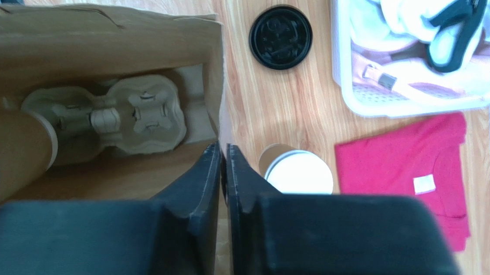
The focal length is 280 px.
The loose black lid is approximately 9.3 cm in width.
The brown paper cup lies at roughly 20.2 cm from the camera.
The distance separating the loose black lid @ (281, 36) and the pink cloth @ (406, 171) is roughly 31.2 cm.
